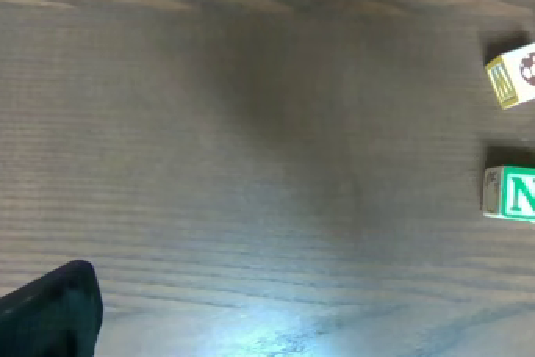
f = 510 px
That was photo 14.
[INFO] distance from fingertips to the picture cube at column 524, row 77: 9.3 inches
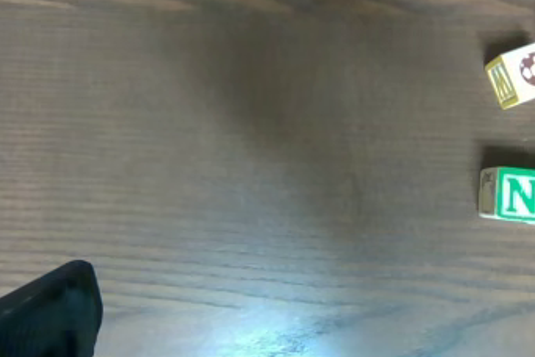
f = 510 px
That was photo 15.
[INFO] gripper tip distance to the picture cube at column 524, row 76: 9.3 inches
